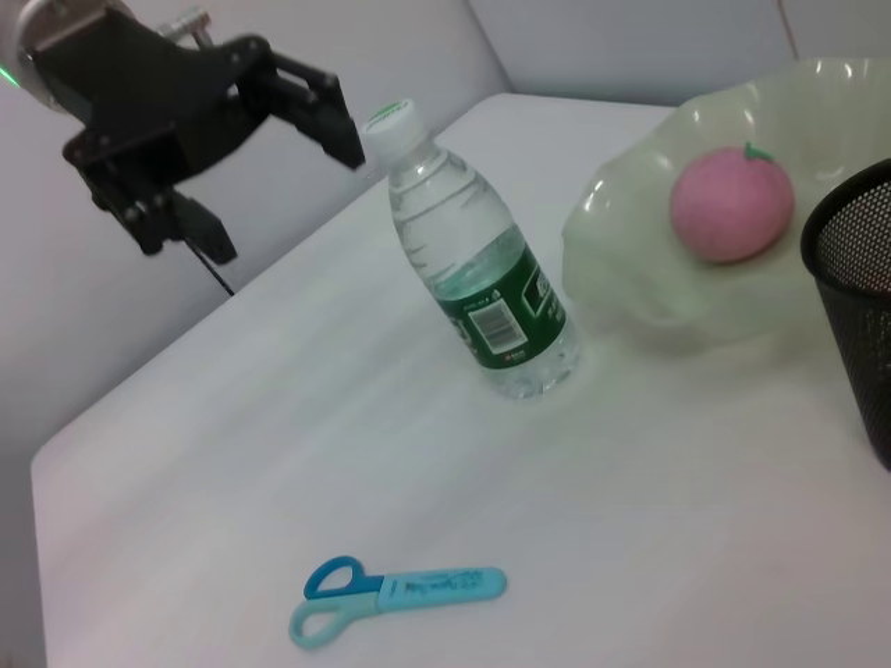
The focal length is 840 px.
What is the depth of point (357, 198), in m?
0.899
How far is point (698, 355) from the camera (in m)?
0.441
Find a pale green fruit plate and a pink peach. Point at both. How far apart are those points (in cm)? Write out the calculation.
Pale green fruit plate: pixel (629, 273), depth ~ 49.1 cm
Pink peach: pixel (731, 208), depth ~ 44.9 cm
Difference in the image plane ~ 5.5 cm
Depth difference = 49.1 - 44.9 = 4.2 cm
Straight-line distance = sqrt(difference in the image plane**2 + depth difference**2) = sqrt(5.5**2 + 4.2**2) = 6.9 cm
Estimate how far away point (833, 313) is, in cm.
29.6
